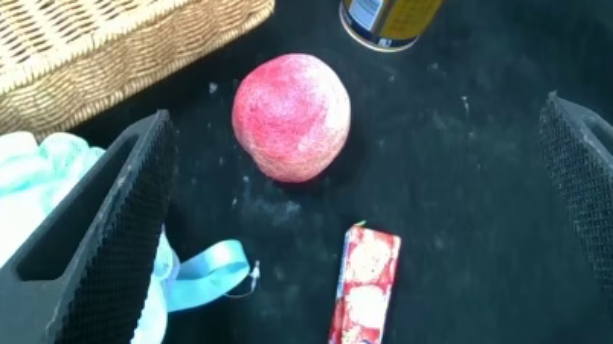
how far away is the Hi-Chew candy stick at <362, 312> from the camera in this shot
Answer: 266 millimeters
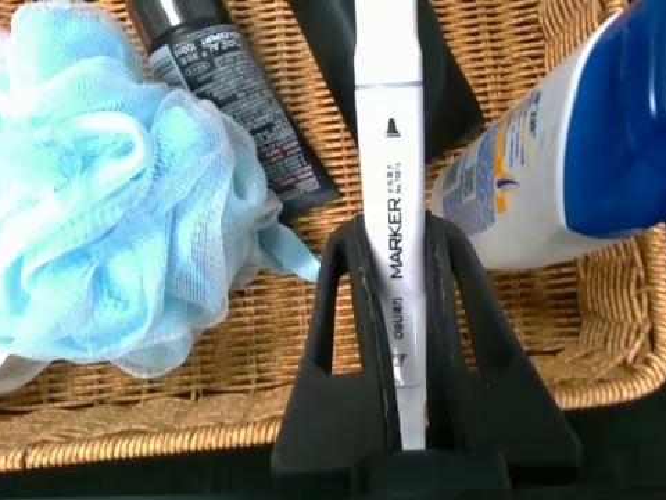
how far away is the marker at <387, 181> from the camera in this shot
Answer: 103 millimeters
